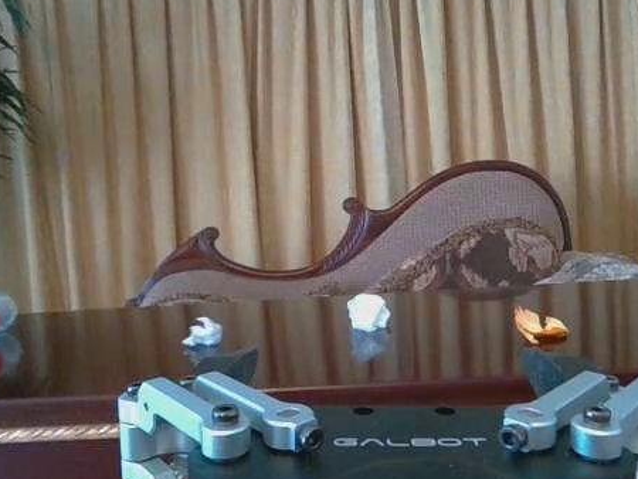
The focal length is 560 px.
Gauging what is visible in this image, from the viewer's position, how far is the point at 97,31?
2693mm

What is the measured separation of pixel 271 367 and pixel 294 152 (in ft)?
7.023

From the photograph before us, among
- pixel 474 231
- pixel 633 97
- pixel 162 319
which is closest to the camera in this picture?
pixel 162 319

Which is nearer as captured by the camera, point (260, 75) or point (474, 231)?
point (474, 231)

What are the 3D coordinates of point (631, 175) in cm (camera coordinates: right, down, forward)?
(147.2, -30.4, 248.9)

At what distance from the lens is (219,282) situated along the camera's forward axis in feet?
6.949

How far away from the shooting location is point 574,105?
98.95 inches

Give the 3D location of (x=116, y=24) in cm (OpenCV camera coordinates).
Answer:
(-95.2, -102.0, 268.1)

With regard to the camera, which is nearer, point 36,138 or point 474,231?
point 474,231

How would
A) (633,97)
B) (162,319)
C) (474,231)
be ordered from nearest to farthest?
1. (162,319)
2. (474,231)
3. (633,97)

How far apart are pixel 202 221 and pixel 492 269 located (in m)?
1.488

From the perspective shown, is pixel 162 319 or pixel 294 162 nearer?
pixel 162 319

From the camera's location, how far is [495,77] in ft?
8.401

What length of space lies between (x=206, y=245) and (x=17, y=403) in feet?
5.367

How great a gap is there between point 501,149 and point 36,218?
7.402 feet

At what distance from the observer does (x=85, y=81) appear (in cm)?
271.7

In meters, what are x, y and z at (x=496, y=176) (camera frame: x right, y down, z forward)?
(0.664, -0.236, 2.018)

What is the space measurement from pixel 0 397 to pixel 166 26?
2.436 m

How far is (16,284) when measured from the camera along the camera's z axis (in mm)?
2818

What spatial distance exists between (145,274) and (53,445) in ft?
7.508

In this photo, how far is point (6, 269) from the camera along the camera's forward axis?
111.23 inches

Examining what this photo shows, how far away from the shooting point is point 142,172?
2.727m

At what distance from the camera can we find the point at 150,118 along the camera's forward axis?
2.702m
